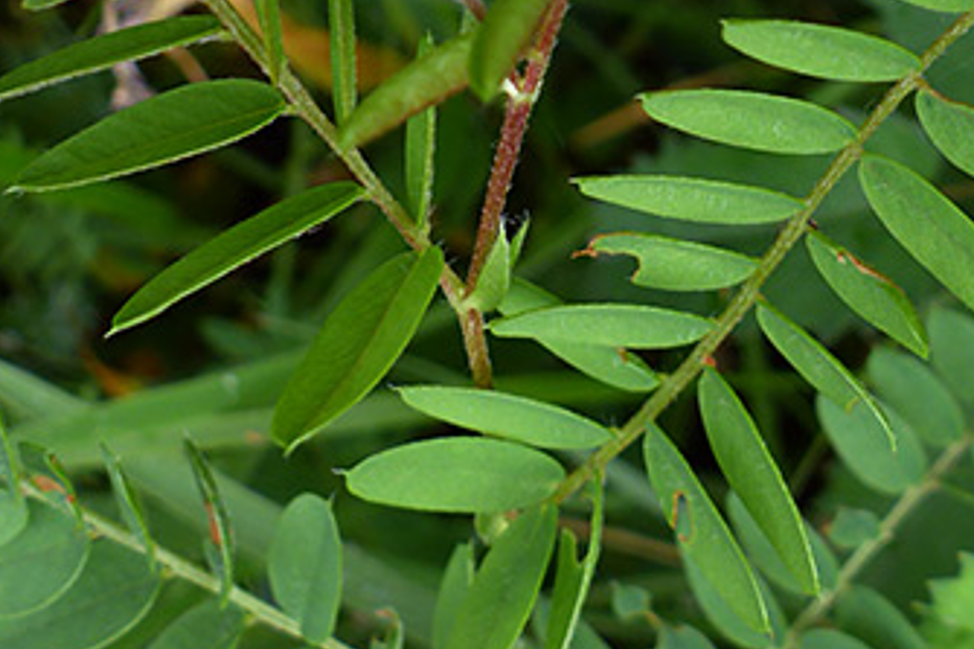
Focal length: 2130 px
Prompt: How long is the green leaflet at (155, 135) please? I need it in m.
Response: Around 0.018 m.

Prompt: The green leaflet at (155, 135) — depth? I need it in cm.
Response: Around 13.7 cm.

